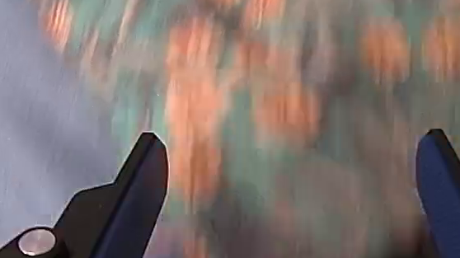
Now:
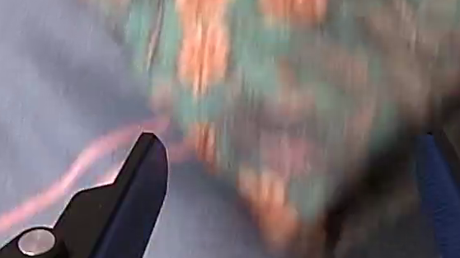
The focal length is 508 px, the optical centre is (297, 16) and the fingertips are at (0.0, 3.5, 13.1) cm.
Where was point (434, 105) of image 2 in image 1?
[423, 228]
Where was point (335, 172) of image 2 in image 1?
out of view
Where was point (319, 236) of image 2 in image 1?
out of view
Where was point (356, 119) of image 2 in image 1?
[349, 243]
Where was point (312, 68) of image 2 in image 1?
[305, 191]
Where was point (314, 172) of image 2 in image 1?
out of view
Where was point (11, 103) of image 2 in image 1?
out of view
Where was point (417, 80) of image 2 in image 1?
[408, 202]
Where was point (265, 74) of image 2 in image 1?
[256, 193]
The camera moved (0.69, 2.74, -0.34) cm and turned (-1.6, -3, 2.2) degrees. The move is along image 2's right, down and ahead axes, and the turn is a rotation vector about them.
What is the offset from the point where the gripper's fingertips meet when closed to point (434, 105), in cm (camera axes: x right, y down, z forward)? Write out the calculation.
In image 1: (423, 228)
Lens distortion: too large to triangulate
Depth ≈ 13.7 cm
Right of the camera = (x − centre x) × depth / focal length = (434 − 297) × 13.7 / 508 = 3.7 cm
Down from the camera = (y − centre y) × depth / focal length = (105 − 16) × 13.7 / 508 = 2.4 cm
From the fingertips = (right, down, depth) − fingertips = (3.7, 2.4, 13.7) − (0.0, 3.5, 13.1) = (3.7, -1.1, 0.6) cm
Would the fingertips close on that exact spot? maybe
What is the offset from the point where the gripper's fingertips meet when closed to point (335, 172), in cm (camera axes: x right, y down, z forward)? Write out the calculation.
In image 1: out of view, so can't triangulate
Depth ≈ 12.5 cm
Right of the camera ≈ 1.0 cm
Down from the camera ≈ 4.0 cm
From the fingertips = (right, down, depth) − fingertips = (1.0, 4.0, 12.5) − (0.0, 3.5, 13.1) = (1.0, 0.5, -0.6) cm
Would the fingertips close on that exact spot? yes
